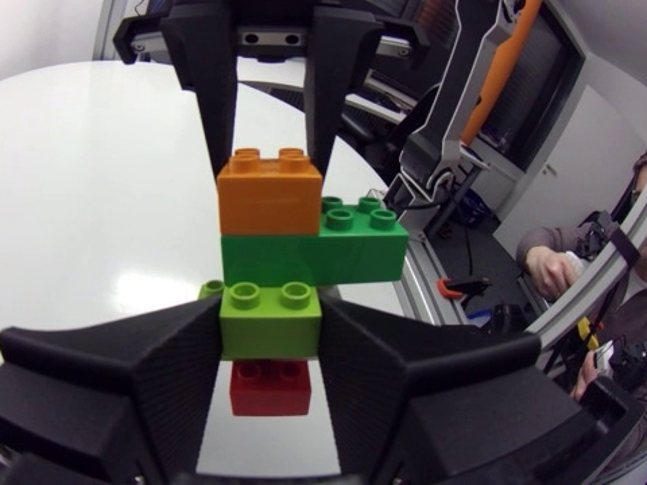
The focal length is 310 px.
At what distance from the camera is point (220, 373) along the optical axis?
0.229 m

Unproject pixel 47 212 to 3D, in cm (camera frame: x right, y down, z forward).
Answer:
(-29.7, -2.8, 23.2)

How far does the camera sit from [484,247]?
2.676 meters

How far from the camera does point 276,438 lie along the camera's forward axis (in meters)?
0.211

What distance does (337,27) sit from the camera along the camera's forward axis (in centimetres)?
10.2

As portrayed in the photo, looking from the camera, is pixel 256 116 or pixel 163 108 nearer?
pixel 163 108

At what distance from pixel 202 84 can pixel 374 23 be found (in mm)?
76

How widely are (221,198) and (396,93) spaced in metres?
2.396

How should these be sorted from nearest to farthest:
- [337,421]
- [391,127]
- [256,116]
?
[337,421]
[256,116]
[391,127]

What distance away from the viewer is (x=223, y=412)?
0.678 ft

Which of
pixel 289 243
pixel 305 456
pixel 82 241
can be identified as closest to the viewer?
pixel 289 243

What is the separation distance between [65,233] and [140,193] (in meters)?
0.114

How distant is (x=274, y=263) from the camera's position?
0.097 metres

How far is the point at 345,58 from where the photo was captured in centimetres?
10.3

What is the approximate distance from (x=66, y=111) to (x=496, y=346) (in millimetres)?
617

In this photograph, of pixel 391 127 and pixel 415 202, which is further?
pixel 391 127

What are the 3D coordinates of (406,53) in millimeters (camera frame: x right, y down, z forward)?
(48, -96, 134)

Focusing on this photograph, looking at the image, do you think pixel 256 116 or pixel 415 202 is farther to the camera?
pixel 256 116

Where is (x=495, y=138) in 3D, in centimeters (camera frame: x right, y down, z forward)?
(194.4, -107.1, 285.2)

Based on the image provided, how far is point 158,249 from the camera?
284 millimetres

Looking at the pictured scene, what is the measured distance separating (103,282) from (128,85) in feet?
1.762

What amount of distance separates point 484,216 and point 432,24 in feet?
5.994

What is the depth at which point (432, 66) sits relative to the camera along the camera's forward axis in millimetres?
1697
